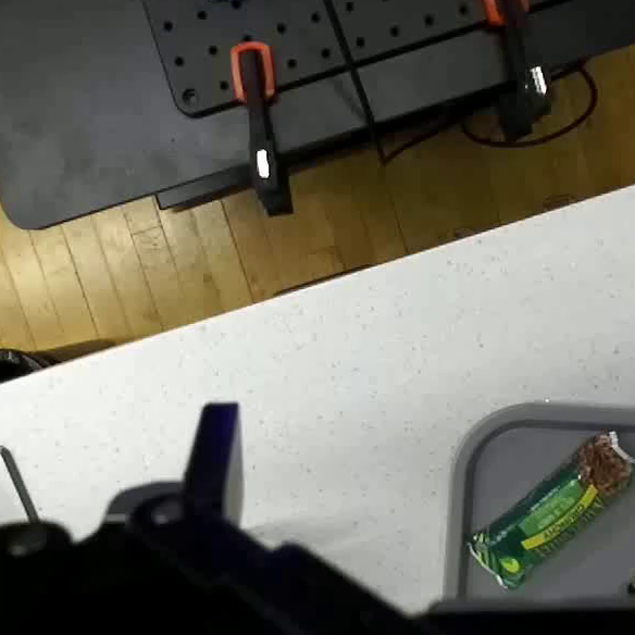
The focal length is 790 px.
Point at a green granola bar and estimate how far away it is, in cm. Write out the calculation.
Pixel: (519, 542)
Endpoints: (485, 567), (625, 453)
Span in the image = sqrt((625 - 485)^2 + (567 - 453)^2) = 181 px
Actual span ≈ 13.0 cm
Distance = focal length * actual span / span in the image = 790 * 13.0 / 181 = 56.7 cm
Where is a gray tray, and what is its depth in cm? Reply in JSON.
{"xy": [528, 435], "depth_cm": 59.0}
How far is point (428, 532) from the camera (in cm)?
60.3
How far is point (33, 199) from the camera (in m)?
0.59
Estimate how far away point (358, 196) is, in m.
1.46
